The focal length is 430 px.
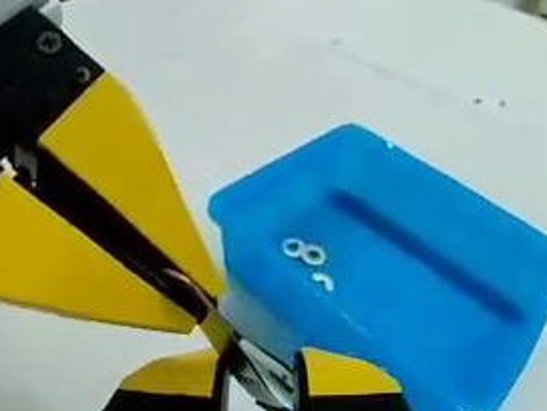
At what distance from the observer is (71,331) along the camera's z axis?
0.689 feet

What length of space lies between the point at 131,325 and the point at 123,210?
0.02 m

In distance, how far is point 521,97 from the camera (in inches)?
17.50

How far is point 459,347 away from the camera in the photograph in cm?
21.4

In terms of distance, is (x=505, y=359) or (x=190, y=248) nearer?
(x=190, y=248)

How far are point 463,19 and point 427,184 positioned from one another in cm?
57.2

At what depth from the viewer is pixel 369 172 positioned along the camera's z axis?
277mm

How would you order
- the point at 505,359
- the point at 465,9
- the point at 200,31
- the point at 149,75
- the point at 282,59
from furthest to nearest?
the point at 465,9
the point at 200,31
the point at 282,59
the point at 149,75
the point at 505,359

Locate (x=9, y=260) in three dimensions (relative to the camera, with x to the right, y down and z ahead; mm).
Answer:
(-44, 11, 61)

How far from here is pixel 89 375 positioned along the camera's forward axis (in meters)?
0.19

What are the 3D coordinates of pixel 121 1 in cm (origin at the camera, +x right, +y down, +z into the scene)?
(-26.5, -34.8, 64.1)

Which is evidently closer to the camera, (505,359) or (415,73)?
(505,359)

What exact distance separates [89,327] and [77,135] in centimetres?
17.8

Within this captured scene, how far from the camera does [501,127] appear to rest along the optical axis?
39.1cm

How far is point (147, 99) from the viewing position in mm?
393

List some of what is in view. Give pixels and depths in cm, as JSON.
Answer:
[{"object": "tweezers", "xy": [242, 359], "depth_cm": 10.0}, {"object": "blue container", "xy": [465, 307], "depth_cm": 23.3}]

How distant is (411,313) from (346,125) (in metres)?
0.13

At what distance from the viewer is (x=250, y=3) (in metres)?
0.64
